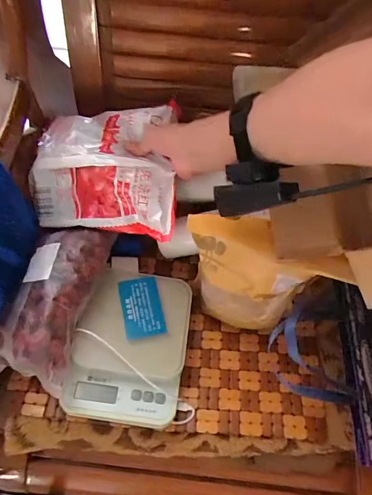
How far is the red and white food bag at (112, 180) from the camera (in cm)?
51.6
